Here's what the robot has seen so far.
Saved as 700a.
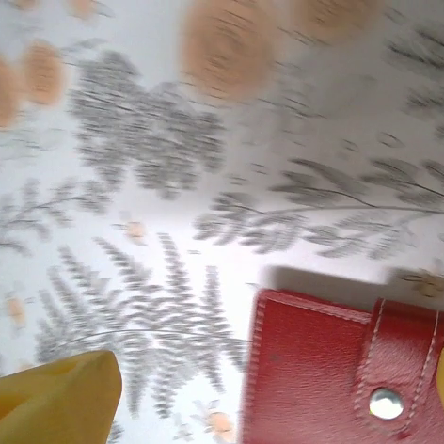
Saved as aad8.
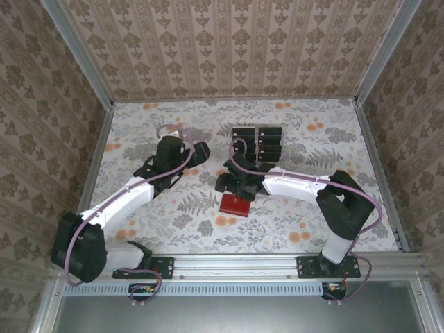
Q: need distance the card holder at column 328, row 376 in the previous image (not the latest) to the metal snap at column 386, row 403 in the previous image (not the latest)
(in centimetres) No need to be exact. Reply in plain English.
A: The straight-line distance between the card holder at column 328, row 376 in the previous image (not the latest) and the metal snap at column 386, row 403 in the previous image (not the latest) is 2 centimetres.
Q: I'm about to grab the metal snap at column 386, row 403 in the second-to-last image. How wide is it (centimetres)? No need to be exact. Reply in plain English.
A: The breadth of the metal snap at column 386, row 403 in the second-to-last image is about 1 centimetre.
